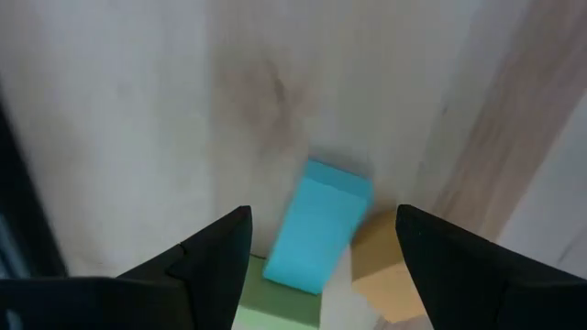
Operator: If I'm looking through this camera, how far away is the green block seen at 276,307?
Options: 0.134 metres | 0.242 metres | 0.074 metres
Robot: 0.134 metres
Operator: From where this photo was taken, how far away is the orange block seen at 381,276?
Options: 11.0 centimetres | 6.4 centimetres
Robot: 11.0 centimetres
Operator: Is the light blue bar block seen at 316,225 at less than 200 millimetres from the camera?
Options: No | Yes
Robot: Yes
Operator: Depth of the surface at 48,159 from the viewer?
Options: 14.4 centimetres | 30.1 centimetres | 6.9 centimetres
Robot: 14.4 centimetres
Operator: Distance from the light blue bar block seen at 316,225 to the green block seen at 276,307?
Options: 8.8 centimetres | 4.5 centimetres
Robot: 4.5 centimetres
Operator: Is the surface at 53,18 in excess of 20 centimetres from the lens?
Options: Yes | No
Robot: No
